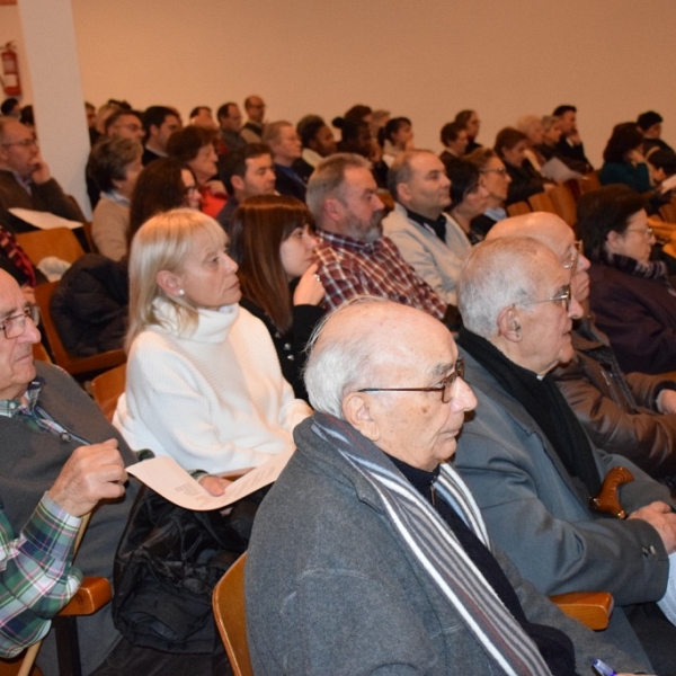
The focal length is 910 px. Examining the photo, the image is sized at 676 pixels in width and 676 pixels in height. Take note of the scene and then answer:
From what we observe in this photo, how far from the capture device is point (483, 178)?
5594 millimetres

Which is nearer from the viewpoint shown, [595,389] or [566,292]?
[566,292]

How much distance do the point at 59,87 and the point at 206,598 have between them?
13.5ft

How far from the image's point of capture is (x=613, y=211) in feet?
11.8

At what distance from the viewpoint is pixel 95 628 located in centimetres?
199

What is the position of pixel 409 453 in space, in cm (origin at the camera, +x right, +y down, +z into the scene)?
(12, 19, 151)

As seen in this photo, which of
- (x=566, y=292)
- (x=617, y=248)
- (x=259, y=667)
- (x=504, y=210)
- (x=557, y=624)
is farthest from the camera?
(x=504, y=210)

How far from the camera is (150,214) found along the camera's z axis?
4035 millimetres

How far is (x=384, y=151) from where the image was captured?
10.1 meters

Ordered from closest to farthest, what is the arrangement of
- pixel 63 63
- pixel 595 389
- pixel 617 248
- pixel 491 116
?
pixel 595 389, pixel 617 248, pixel 63 63, pixel 491 116

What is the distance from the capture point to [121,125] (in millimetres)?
6363

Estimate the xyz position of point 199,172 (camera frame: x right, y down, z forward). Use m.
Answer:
(-0.86, -1.03, 5.65)

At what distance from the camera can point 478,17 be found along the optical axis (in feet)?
38.2

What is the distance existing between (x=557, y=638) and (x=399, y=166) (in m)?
3.34

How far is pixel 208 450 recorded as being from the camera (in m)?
2.47

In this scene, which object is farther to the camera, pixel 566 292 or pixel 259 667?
pixel 566 292

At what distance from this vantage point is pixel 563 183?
8.30m

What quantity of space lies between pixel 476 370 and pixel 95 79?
9338 millimetres

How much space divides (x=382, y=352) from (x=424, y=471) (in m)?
0.22

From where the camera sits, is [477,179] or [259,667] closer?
[259,667]

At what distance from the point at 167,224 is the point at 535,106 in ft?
33.3

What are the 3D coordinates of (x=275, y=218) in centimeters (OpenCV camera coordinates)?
(-22, -43, 325)

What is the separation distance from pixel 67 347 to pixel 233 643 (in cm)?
239
